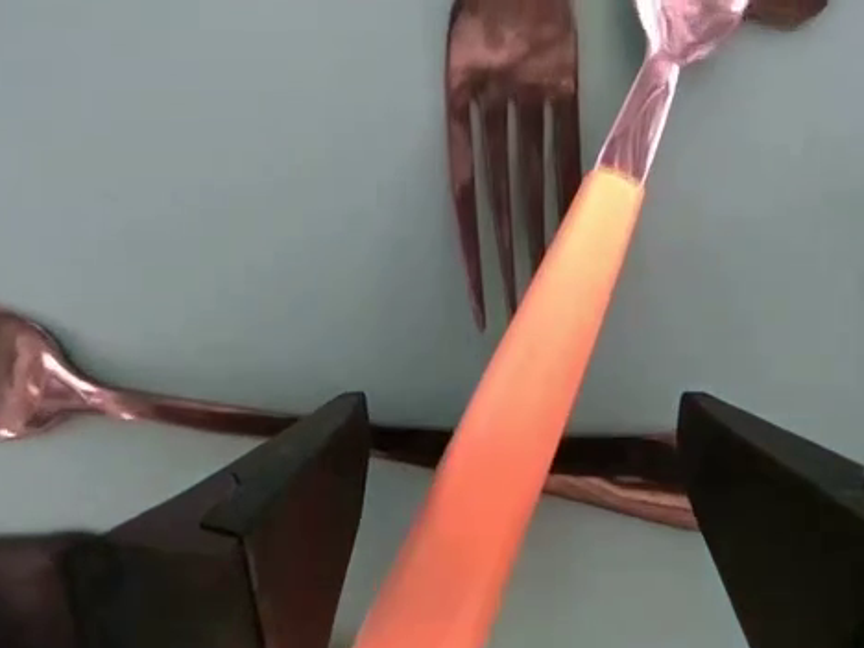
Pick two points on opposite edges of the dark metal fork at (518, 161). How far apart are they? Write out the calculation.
Actual span ≈ 2.6 cm
Edge pixels: (449, 164), (580, 160)
Apparent span = √((580 - 449)² + (164 - 160)²) = 131 px
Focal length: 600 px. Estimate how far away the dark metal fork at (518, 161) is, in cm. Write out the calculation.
Distance from the camera = focal length · actual span / apparent span = 600 · 2.6 / 131 = 11.9 cm
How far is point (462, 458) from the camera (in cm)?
9.2
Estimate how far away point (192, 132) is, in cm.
11.2
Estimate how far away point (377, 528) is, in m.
0.121
